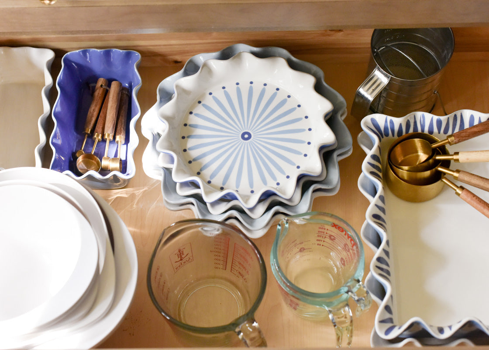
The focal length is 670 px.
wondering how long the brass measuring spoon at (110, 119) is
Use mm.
My estimate is 136 mm.
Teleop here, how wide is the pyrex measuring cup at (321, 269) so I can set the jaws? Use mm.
It's about 120 mm across.
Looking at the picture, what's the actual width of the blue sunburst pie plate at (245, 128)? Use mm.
Close to 239 mm.
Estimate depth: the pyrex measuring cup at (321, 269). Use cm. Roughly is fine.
Around 93 cm.
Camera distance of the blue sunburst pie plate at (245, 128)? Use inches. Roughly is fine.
Depth: 39 in.
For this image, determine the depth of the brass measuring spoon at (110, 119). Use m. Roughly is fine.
1.01 m, roughly.
